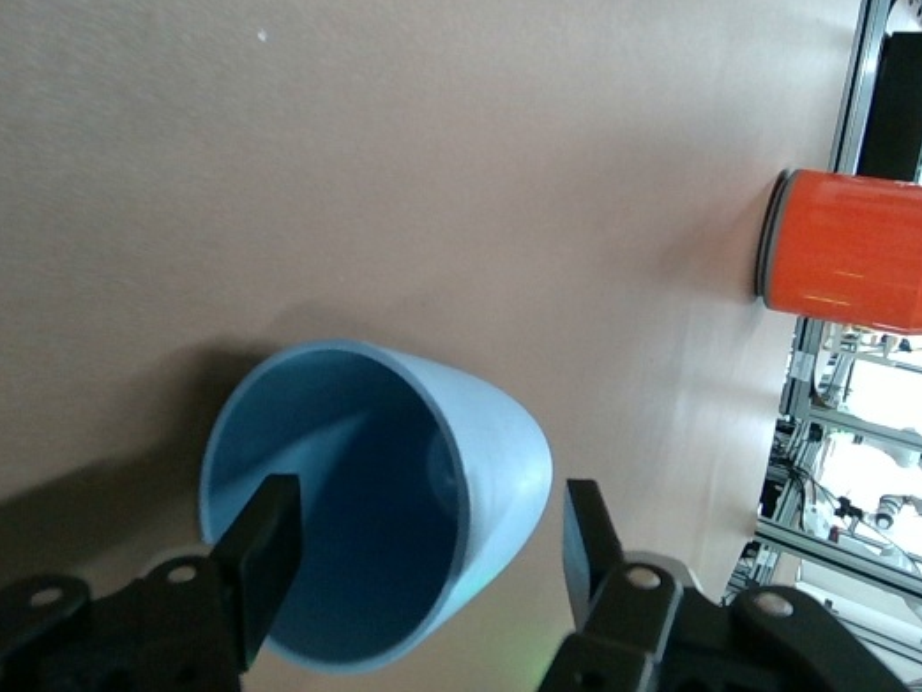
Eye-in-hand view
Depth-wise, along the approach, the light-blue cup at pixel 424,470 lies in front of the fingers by 8.6 centimetres.
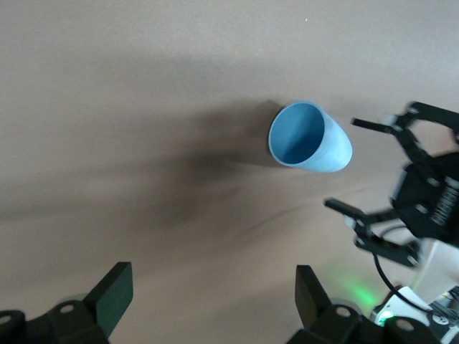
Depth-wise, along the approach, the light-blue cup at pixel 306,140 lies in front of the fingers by 22.6 centimetres.
